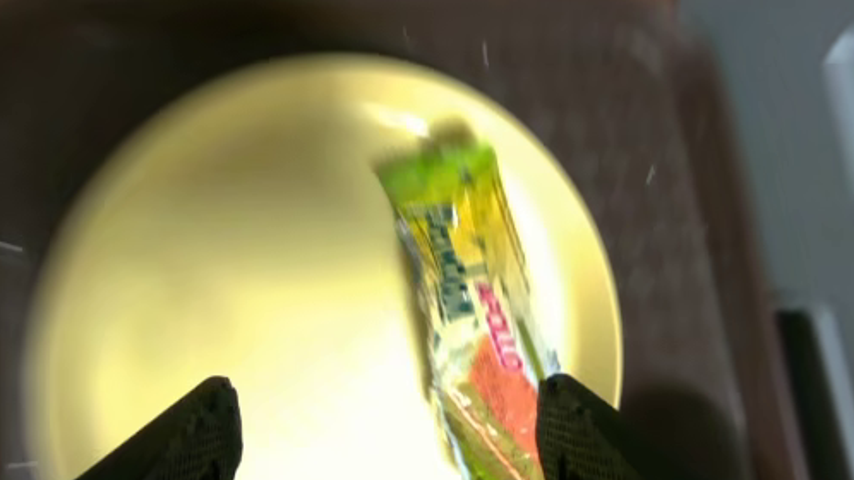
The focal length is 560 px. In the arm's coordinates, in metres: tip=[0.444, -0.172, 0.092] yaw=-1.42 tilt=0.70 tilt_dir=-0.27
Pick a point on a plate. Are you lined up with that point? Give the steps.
Plate: pixel (225, 266)
Spot straight below the gripper: (287, 359)
Gap right in the picture: about -0.021 m
Gap up in the picture: about 0.029 m
Picture right, in the arm's axes = (cos(yaw), sin(yaw)) = (cos(-1.42), sin(-1.42)) = (0.150, -0.989)
Picture up, in the arm's axes = (-sin(yaw), cos(yaw)) = (0.989, 0.150)
Move = gap right * picture right + gap up * picture up = -0.021 * (0.150, -0.989) + 0.029 * (0.989, 0.150) = (0.026, 0.025) m
New position = tip + move = (0.444, -0.172) + (0.026, 0.025) = (0.470, -0.147) m
Distance to move = sqrt(0.026^2 + 0.025^2) = 0.036 m
Lined up (within 0.02 m)? 0.036 >= 0.02, so no
